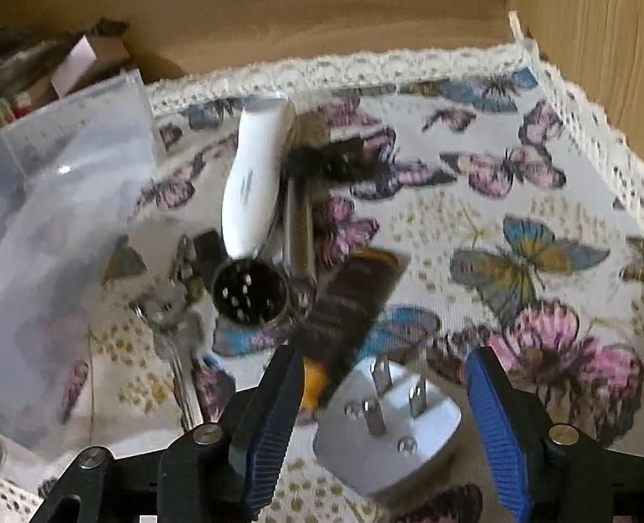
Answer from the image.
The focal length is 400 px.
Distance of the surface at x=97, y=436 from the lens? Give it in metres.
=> 0.146 metres
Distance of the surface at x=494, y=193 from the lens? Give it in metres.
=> 0.208 metres
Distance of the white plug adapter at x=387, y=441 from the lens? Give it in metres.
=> 0.104 metres
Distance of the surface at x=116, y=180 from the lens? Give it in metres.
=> 0.296 metres
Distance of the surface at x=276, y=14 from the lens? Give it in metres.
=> 0.373 metres
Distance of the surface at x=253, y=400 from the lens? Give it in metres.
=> 0.089 metres
